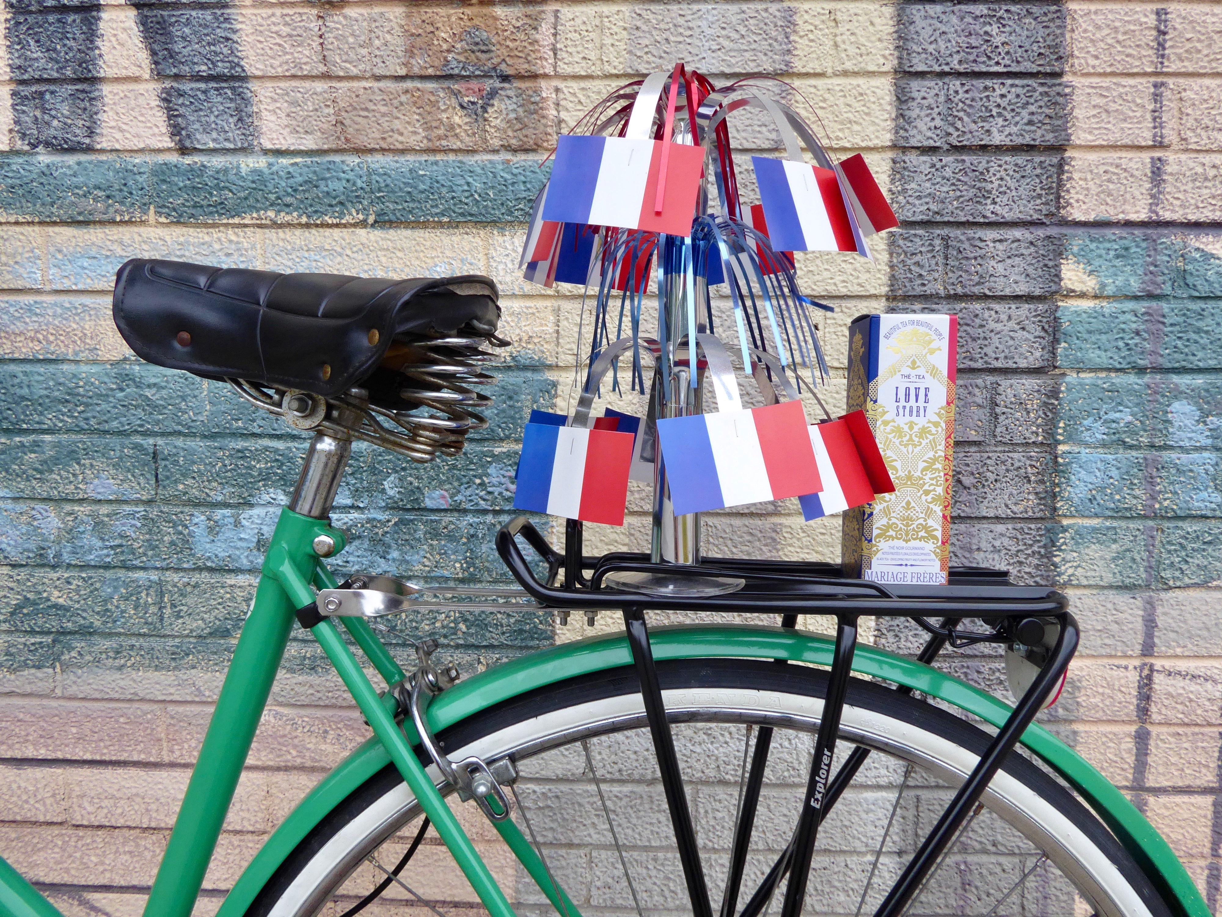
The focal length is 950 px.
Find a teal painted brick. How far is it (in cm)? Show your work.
Position in the image: (259, 191)
Endpoints: (152, 189), (364, 191)
Span in pixels = √((364 - 152)² + (191 - 189)²) = 212 px
Actual span ≈ 20.4 cm
Depth = focal length · actual span / span in pixels = 950 · 20.4 / 212 = 91.4 cm
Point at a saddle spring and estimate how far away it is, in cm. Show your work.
Position in the image: (422, 390)
Endpoints: (246, 400), (493, 381)
Span in pixels = √((493 - 246)² + (400 - 381)²) = 248 px
Actual span ≈ 15.1 cm
Depth = focal length · actual span / span in pixels = 950 · 15.1 / 248 = 57.8 cm
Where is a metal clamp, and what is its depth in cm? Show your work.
Position in the image: (466, 768)
Endpoints: (416, 648), (503, 821)
Span in pixels = √((503 - 416)² + (821 - 648)²) = 194 px
Actual span ≈ 11.3 cm
Depth = focal length · actual span / span in pixels = 950 · 11.3 / 194 = 55.3 cm
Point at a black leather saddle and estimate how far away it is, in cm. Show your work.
Position in the image: (287, 321)
Endpoints: (115, 321), (496, 321)
Span in pixels = 496 - 115 = 381 px
Actual span ≈ 22.2 cm
Depth = focal length · actual span / span in pixels = 950 · 22.2 / 381 = 55.4 cm
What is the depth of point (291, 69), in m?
0.902
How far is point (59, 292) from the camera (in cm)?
93.2
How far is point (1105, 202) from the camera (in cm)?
87.9
